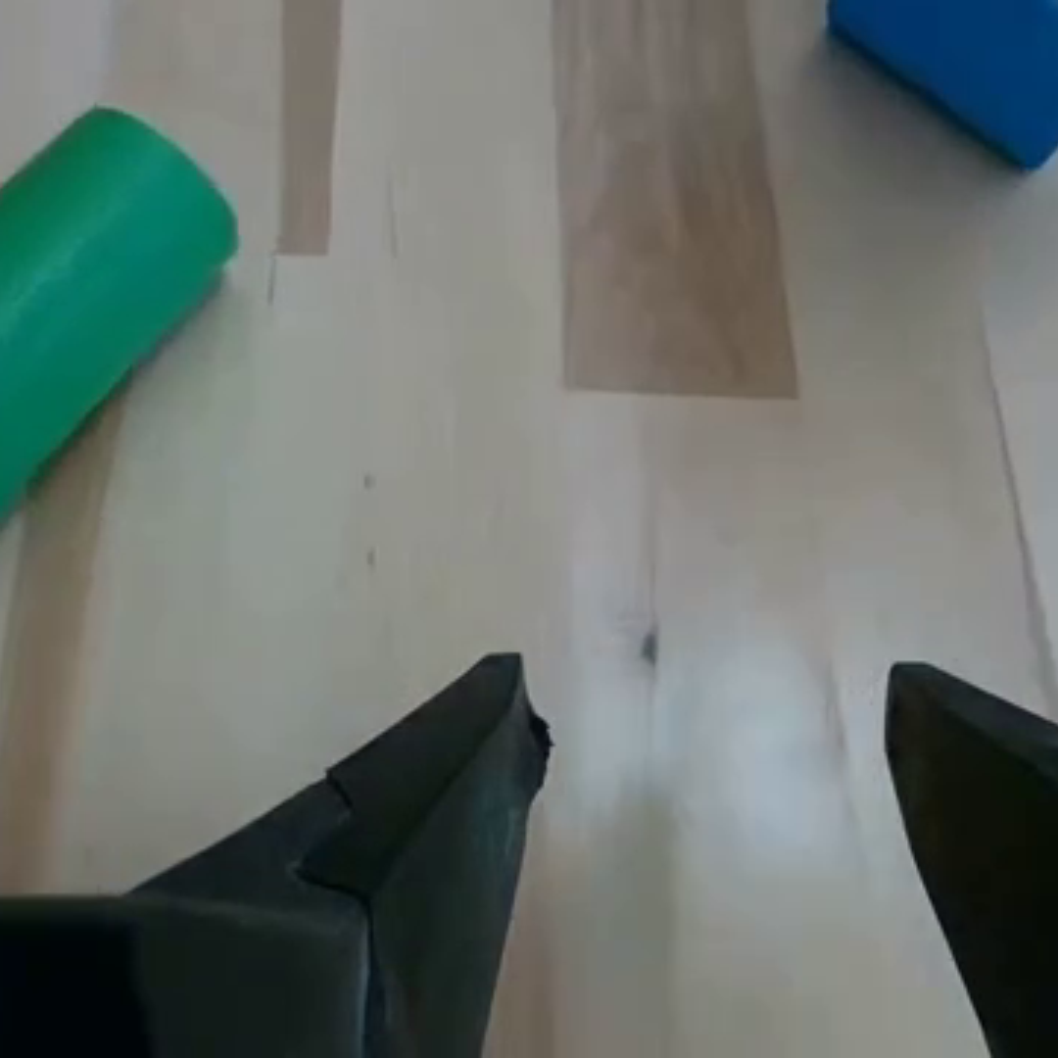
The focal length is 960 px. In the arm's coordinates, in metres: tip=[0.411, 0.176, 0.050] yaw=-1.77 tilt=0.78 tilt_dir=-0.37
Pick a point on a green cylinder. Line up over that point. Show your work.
Green cylinder: pixel (13, 310)
Where the gripper would land: (638, 775)
Offset right in the picture ≈ -0.096 m
Offset up in the picture ≈ 0.057 m
Picture right, in the arm's axes = (cos(yaw), sin(yaw)) = (cos(-1.77), sin(-1.77)) = (-0.198, -0.980)
Picture up, in the arm's axes = (-sin(yaw), cos(yaw)) = (0.980, -0.198)
Move = offset right × picture right + offset up × picture up = -0.096 × (-0.198, -0.980) + 0.057 × (0.980, -0.198) = (0.075, 0.083) m
New position = tip + move = (0.411, 0.176) + (0.075, 0.083) = (0.486, 0.259) m
Length of the move = √(0.075² + 0.083²) = 0.112 m
Lined up already (within 0.02 m)? 0.112 ≥ 0.02, so no
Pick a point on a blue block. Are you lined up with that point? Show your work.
Blue block: pixel (983, 66)
Where the gripper would land: (638, 775)
Offset right in the picture ≈ 0.068 m
Offset up in the picture ≈ 0.144 m
Picture right, in the arm's axes = (cos(yaw), sin(yaw)) = (cos(-1.77), sin(-1.77)) = (-0.198, -0.980)
Picture up, in the arm's axes = (-sin(yaw), cos(yaw)) = (0.980, -0.198)
Move = offset right × picture right + offset up × picture up = 0.068 × (-0.198, -0.980) + 0.144 × (0.980, -0.198) = (0.128, -0.095) m
New position = tip + move = (0.411, 0.176) + (0.128, -0.095) = (0.539, 0.081) m
Length of the move = √(0.128² + (-0.095)²) = 0.159 m
Lined up (within 0.02 m)? 0.159 ≥ 0.02, so no
